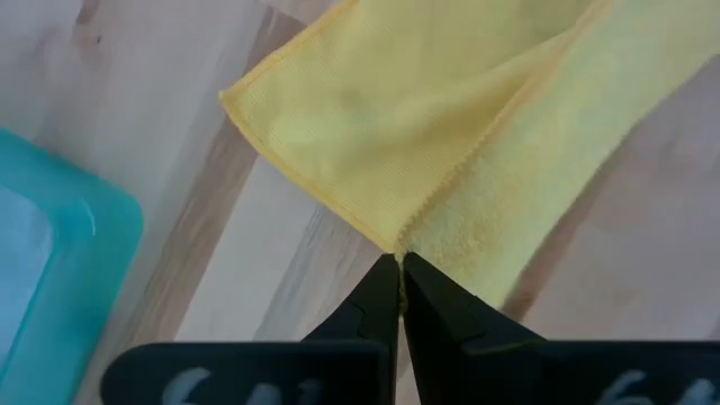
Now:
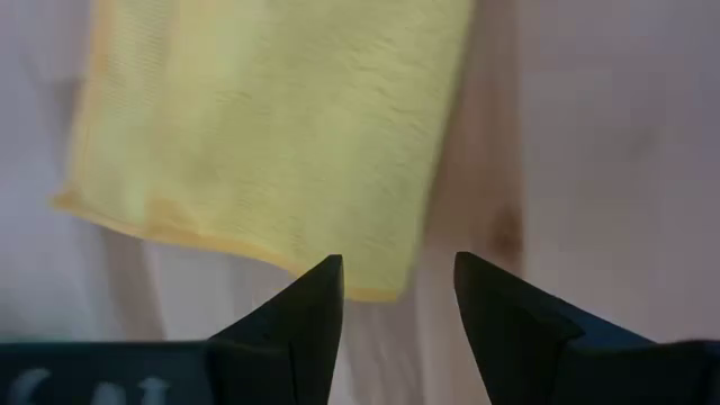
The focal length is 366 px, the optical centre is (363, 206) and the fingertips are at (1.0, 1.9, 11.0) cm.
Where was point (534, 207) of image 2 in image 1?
[549, 293]
